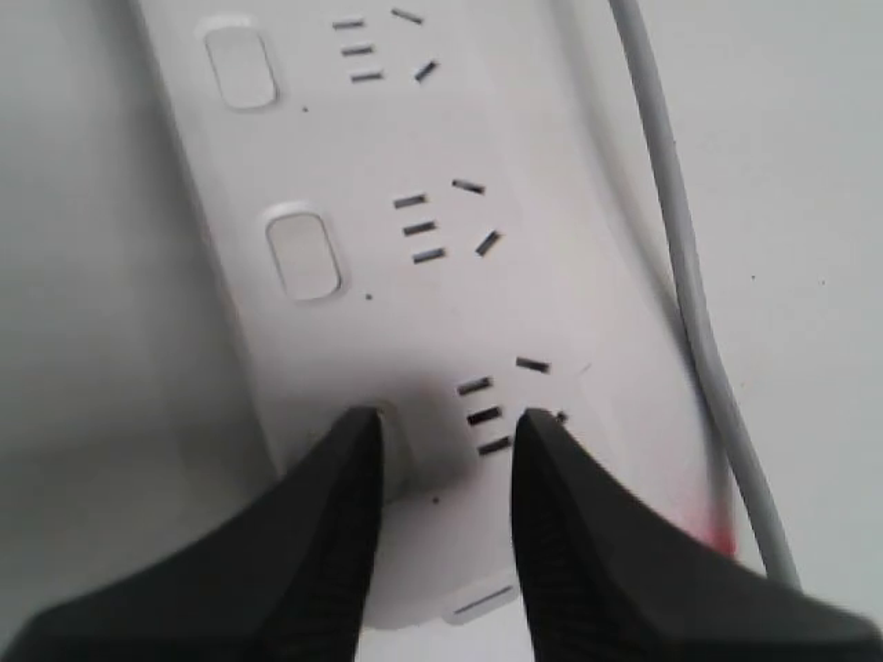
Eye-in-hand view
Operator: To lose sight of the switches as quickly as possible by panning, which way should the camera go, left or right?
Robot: right
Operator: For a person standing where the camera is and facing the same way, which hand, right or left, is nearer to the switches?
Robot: left
